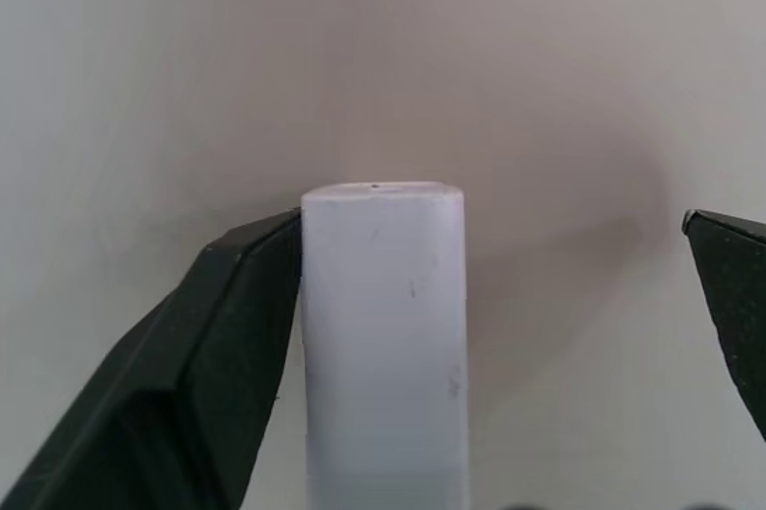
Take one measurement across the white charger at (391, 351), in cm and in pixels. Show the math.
Physical size ~ 2.4 cm
Endpoints: (306, 353), (467, 351)
Size in pixels = sqrt((467 - 306)**2 + (353 - 351)**2) = 161 px
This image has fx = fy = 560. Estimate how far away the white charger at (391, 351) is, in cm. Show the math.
Depth = focal length * physical size / size in pixels = 560 * 2.4 / 161 = 8.3 cm
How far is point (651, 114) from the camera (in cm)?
11.1
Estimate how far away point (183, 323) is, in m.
0.062
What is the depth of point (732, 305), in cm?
8.7
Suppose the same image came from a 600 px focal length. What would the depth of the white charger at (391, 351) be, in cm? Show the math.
Depth = focal length * physical size / size in pixels = 600 * 2.4 / 161 = 8.9 cm
